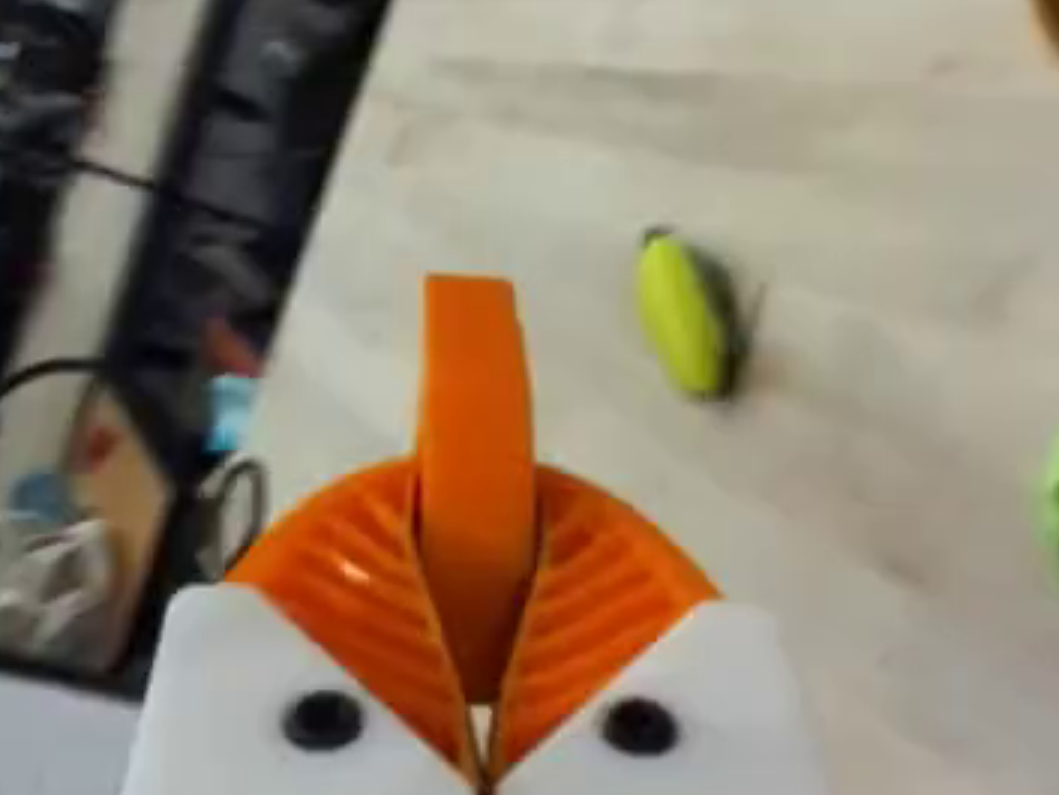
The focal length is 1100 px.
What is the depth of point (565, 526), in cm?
17.6
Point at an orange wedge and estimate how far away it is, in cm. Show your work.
Pixel: (478, 439)
Edges: (418, 489), (535, 489)
Size in pixels = 535 - 418 = 117 px
Physical size: about 1.9 cm
Depth = focal length * physical size / size in pixels = 1100 * 1.9 / 117 = 17.9 cm
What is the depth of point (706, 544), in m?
0.477
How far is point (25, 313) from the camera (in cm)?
285.3
